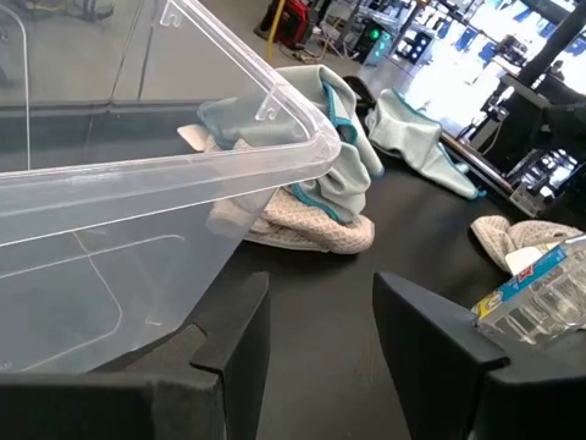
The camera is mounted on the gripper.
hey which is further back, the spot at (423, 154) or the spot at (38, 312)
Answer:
The spot at (423, 154)
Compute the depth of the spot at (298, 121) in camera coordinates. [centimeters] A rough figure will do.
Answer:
About 17 cm
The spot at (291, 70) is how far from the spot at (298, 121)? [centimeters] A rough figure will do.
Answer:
About 17 cm
